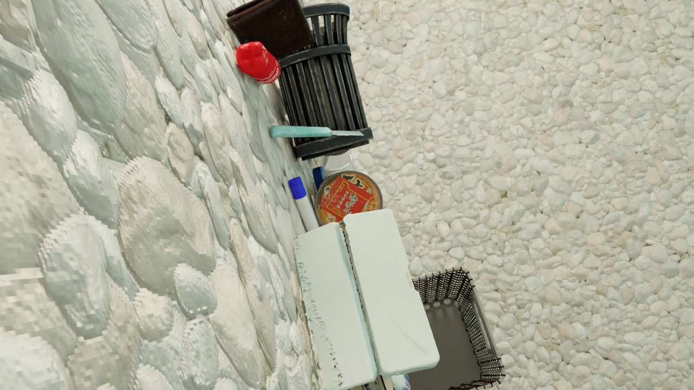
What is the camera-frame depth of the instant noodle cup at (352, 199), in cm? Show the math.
Edges: (315, 209), (379, 189)
Physical span across the view ≈ 12.7 cm
Span in the image = √((379 − 315)² + (209 − 189)²) = 67 px
Focal length ≈ 500 px
Distance = focal length × physical span / span in the image = 500 × 12.7 / 67 = 94.8 cm
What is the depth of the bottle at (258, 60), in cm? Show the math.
Edges: (239, 45), (273, 82)
Physical span across the view ≈ 6.9 cm
Span in the image = √((273 − 239)² + (82 − 45)²) = 50 px
Distance = focal length × physical span / span in the image = 500 × 6.9 / 50 = 69.0 cm
